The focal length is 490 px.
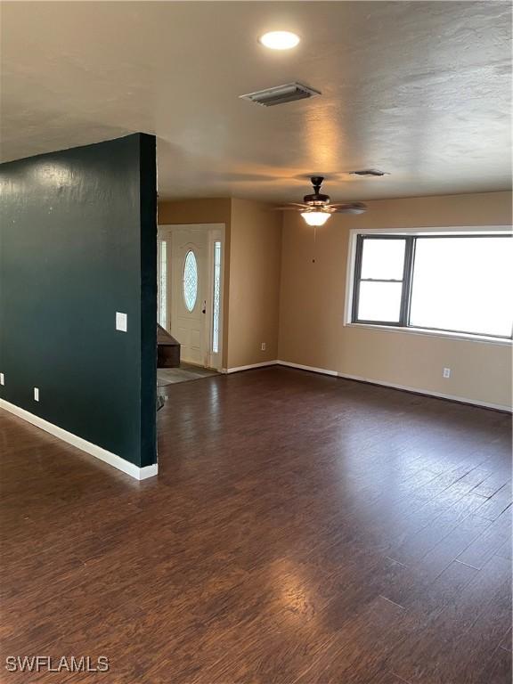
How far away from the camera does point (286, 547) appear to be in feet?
9.29

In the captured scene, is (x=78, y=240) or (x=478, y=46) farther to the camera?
(x=78, y=240)

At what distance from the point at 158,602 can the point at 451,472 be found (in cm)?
262

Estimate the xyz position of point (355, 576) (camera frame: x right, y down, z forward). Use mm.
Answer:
(527, 1245, 2584)

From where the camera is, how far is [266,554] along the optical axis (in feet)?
9.03

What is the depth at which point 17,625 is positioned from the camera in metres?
2.15

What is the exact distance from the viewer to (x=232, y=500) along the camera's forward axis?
338 cm

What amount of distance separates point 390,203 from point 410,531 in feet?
15.0

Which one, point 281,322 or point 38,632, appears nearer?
point 38,632

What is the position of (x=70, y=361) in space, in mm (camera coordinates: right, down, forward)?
(-1579, 163, 4141)

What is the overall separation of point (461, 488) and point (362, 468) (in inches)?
29.7

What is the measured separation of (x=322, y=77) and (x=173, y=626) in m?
2.58

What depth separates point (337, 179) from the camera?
494 centimetres

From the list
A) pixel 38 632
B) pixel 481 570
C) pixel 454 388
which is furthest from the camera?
pixel 454 388

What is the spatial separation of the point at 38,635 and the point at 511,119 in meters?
3.58

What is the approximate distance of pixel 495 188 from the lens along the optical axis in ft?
17.3

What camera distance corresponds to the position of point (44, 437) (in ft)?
14.4

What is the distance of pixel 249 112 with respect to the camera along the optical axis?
2.79 m

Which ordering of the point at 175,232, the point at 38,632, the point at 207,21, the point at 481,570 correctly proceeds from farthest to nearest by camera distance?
the point at 175,232, the point at 481,570, the point at 38,632, the point at 207,21

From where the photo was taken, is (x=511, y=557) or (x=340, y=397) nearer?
(x=511, y=557)

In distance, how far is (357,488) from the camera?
11.9 ft

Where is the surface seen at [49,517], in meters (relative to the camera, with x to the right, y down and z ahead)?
(-1.31, 1.11, 3.08)

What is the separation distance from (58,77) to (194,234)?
508 centimetres
